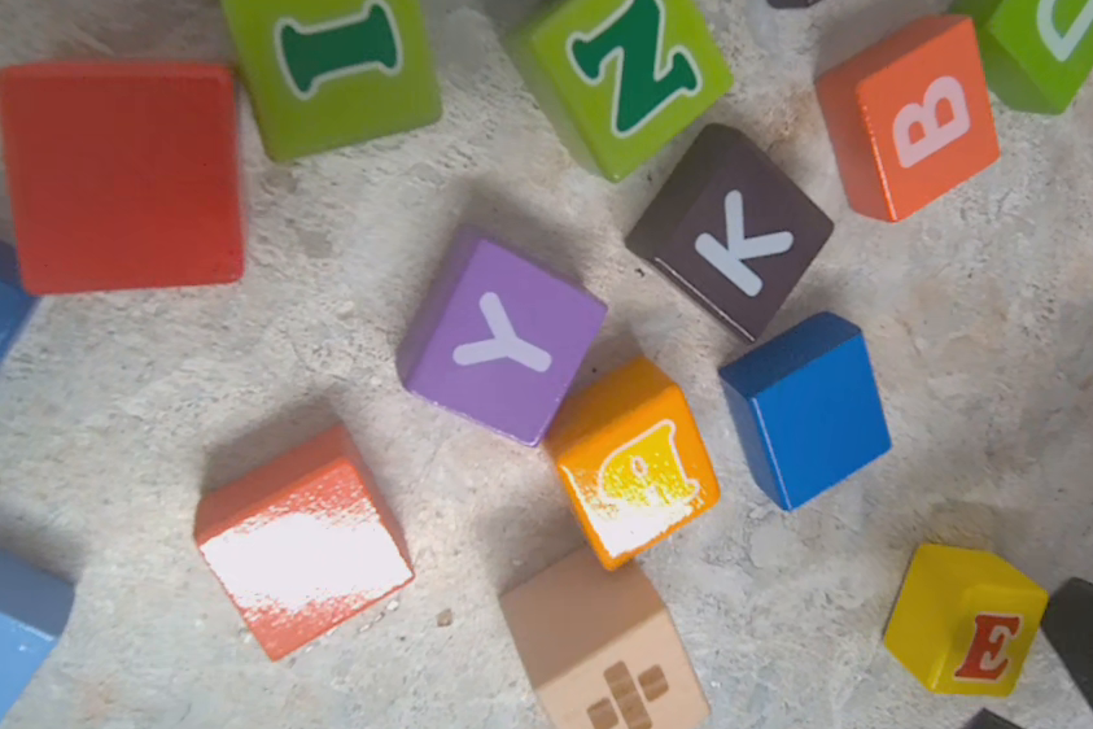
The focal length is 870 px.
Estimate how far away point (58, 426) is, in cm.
15.1
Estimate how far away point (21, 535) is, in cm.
15.4
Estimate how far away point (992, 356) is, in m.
0.215
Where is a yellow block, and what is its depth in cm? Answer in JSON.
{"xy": [970, 607], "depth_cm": 21.3}
